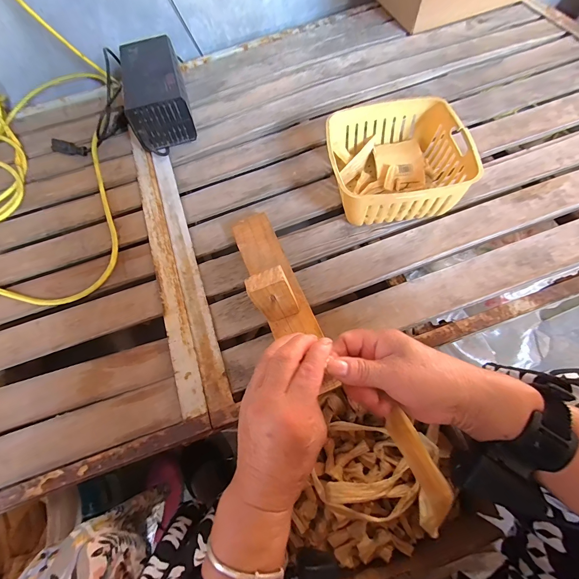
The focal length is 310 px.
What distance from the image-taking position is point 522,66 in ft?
2.003

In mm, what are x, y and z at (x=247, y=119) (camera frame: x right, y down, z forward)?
(-83, -333, 603)

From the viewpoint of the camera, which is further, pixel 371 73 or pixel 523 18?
pixel 523 18

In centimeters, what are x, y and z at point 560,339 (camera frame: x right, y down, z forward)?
(64.5, 12.0, 76.7)

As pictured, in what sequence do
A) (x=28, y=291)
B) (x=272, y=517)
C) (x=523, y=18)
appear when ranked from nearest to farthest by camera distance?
(x=272, y=517)
(x=28, y=291)
(x=523, y=18)

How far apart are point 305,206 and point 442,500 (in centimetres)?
41.2

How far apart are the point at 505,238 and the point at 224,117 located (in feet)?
1.881

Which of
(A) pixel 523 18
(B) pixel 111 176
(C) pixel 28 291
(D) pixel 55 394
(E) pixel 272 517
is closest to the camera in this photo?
(E) pixel 272 517

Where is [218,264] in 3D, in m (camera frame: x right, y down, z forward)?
(-0.111, -0.039, 0.479)

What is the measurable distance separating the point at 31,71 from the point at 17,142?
0.236 metres

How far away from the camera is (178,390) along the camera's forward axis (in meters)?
0.407

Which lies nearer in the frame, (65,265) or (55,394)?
(55,394)

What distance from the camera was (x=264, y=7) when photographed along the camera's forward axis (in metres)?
0.724

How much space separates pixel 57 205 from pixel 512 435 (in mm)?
723

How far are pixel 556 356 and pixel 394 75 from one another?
2.393 ft

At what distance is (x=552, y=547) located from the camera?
31.5 centimetres

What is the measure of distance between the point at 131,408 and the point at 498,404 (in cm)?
40.2

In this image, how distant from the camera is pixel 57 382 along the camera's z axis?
0.413 metres

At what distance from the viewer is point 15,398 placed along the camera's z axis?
40.3 centimetres

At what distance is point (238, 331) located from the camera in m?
0.434

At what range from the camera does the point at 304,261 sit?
0.465m

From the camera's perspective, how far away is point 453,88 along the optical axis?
1.925 feet
